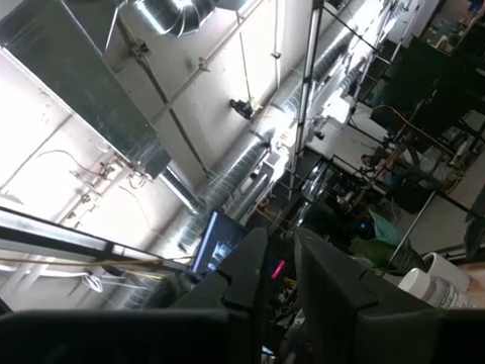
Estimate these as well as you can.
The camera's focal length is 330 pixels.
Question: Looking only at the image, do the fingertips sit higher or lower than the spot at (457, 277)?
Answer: Higher

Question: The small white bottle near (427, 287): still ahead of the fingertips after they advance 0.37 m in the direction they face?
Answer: No

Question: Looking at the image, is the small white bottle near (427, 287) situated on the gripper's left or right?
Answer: Right

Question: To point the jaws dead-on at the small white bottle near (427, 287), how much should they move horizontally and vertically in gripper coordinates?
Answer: Right by 0.204 m; down by 0.203 m

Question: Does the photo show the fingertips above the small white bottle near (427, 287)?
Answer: Yes

